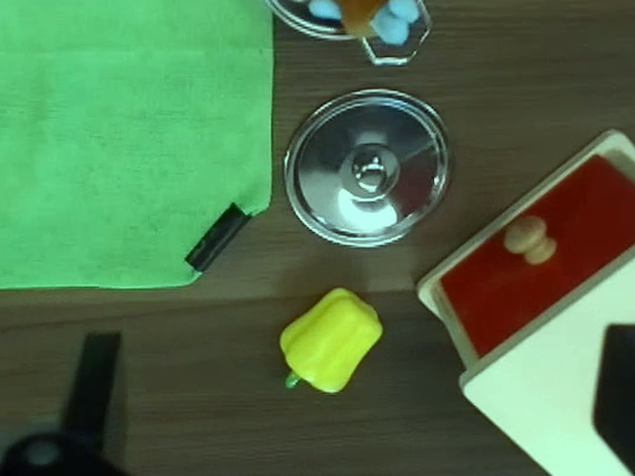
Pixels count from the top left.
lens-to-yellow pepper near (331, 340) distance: 52.3 cm.
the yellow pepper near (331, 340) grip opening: 5.0 cm.
